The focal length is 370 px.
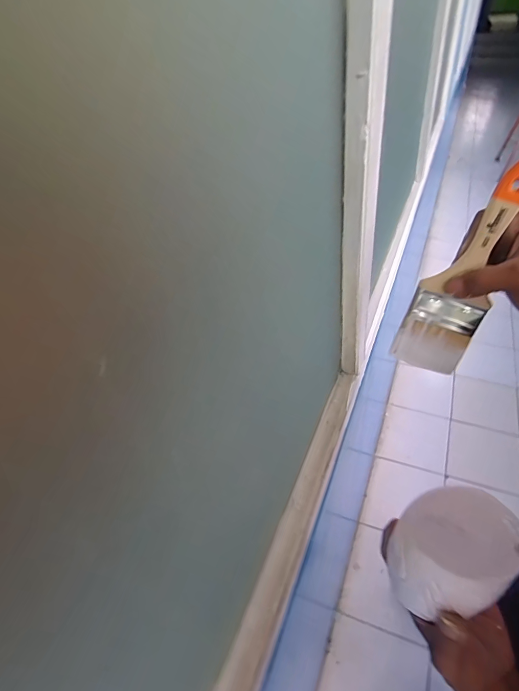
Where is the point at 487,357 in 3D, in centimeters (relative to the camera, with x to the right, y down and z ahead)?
(124.5, 7.6, 185.1)

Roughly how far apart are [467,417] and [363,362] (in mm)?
1489

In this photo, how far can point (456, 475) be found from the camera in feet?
4.874

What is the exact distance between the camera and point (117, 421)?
548 mm

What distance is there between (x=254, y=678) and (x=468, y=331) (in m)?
0.356

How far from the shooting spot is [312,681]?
3.537 ft

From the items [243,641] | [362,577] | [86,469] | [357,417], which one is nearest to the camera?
[243,641]

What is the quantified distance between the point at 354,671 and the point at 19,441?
1.220 meters

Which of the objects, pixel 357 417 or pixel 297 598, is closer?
pixel 297 598

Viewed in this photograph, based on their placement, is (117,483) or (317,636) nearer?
(117,483)

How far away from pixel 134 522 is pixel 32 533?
10.4cm

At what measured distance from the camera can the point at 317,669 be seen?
108.5cm

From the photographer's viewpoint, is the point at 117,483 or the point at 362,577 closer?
the point at 117,483

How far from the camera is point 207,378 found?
0.600 m

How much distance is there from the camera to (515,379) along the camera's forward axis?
180.3 centimetres

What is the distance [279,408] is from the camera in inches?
23.88

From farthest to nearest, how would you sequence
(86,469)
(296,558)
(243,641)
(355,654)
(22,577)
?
(355,654), (86,469), (22,577), (296,558), (243,641)

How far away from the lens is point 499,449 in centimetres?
157.1

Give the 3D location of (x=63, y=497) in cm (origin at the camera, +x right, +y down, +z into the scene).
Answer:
(-22.2, 18.1, 46.0)

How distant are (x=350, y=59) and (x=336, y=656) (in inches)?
57.85

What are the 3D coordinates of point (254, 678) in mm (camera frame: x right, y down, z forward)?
(-1, 261, 283)

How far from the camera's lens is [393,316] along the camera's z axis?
94.32 inches

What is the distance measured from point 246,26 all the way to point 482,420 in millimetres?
1854
